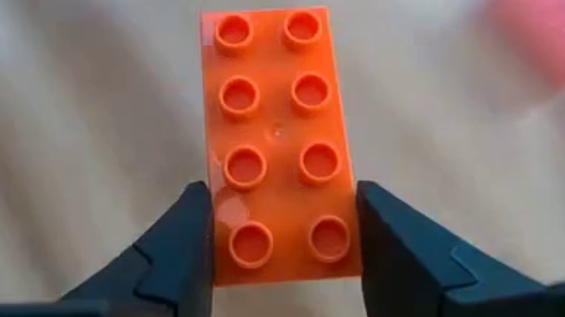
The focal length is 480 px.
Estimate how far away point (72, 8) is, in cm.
24.1
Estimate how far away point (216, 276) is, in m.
0.096
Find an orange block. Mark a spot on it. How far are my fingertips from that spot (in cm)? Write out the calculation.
Where the fingertips would meet: pixel (280, 203), depth ≈ 10.9 cm
Orange block: pixel (279, 173), depth ≈ 10.2 cm
Ahead = object depth − fingertip depth = 10.2 − 10.9 = -0.7 cm
Right of the fingertips ≈ -0.1 cm
Down from the fingertips ≈ -0.7 cm
Distance = √(ahead² + right² + down²) = √((-0.7)² + (-0.1)² + (-0.7)²) = 1.0 cm
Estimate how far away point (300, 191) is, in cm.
10.1
